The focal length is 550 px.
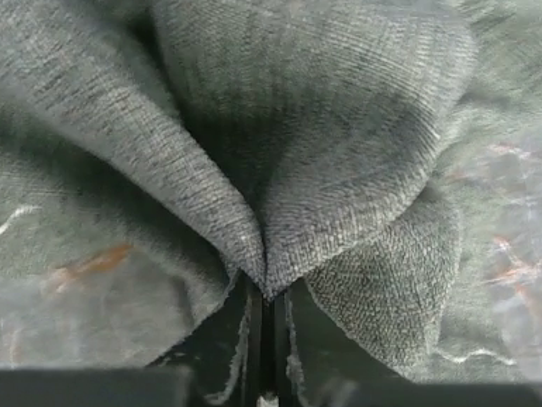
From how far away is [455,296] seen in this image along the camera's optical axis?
24.1 cm

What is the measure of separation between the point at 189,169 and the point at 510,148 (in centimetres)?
19.1

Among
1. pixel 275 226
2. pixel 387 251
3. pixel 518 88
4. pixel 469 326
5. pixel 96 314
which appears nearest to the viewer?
pixel 275 226

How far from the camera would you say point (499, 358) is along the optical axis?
24.8 centimetres

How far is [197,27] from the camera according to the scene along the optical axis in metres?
0.146

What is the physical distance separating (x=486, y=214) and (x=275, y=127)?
14.1 cm

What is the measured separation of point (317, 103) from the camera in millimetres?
145

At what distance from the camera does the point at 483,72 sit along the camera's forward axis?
208 millimetres

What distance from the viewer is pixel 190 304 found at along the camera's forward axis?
19.3 centimetres

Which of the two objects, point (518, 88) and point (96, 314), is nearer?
point (96, 314)

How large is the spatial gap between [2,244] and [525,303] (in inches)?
8.82

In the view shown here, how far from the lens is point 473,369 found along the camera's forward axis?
0.784 ft

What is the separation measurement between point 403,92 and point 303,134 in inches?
1.07

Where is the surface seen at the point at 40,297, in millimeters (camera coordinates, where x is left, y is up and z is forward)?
(74, -30, 177)

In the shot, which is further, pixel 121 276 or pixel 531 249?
pixel 531 249

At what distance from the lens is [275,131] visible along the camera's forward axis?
15.2 cm

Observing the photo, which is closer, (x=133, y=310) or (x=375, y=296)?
(x=375, y=296)

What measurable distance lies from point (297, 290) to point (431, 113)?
5.7 centimetres

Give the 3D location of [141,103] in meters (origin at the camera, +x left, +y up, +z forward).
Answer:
(0.029, 0.022, 0.124)

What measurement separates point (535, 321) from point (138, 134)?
22.0 centimetres

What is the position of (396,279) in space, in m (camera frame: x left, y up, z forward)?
(-0.032, -0.019, 0.139)

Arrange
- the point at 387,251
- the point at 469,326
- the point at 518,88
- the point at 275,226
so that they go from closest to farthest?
1. the point at 275,226
2. the point at 387,251
3. the point at 518,88
4. the point at 469,326

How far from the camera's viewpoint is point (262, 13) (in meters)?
0.141
